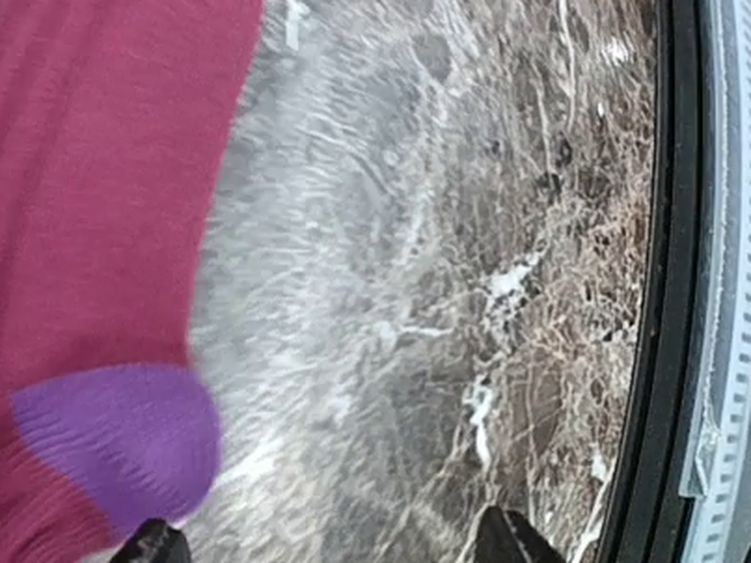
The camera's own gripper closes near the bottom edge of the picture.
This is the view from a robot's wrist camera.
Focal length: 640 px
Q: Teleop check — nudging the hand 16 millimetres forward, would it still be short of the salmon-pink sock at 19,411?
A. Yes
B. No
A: A. Yes
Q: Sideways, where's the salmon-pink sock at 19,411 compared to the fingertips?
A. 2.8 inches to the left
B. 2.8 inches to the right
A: A. 2.8 inches to the left
